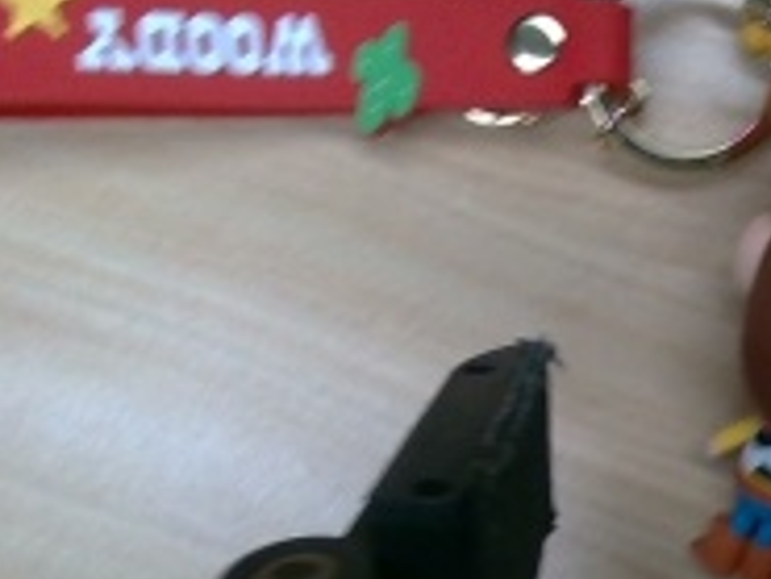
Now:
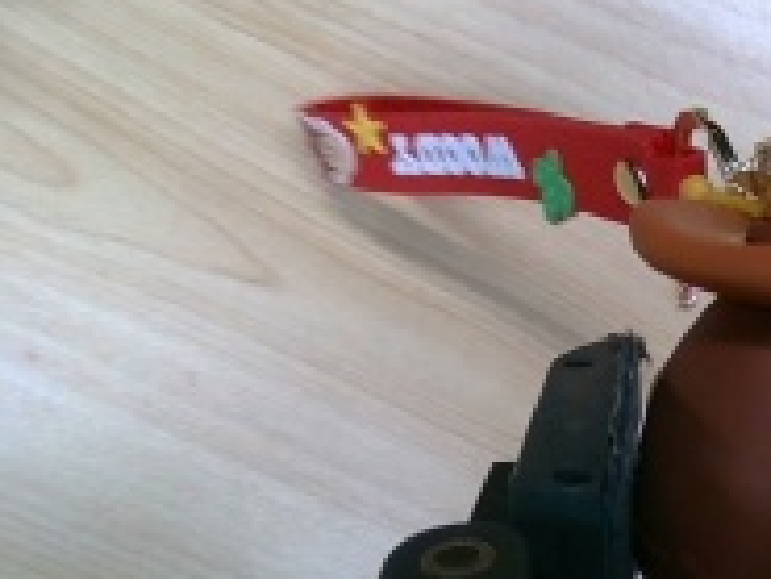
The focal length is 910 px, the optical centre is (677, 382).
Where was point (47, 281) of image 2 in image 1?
out of view
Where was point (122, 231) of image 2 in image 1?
out of view
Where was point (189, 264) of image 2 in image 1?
out of view
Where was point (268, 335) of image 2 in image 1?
out of view
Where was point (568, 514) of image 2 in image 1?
on the gripper
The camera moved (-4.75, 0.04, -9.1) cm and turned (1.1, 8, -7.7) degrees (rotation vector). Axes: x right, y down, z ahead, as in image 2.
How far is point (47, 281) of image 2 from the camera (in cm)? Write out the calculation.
Match in image 1: out of view, so can't triangulate
Depth ≈ 20.4 cm
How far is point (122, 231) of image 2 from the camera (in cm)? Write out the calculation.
Match in image 1: out of view, so can't triangulate
Depth ≈ 20.6 cm
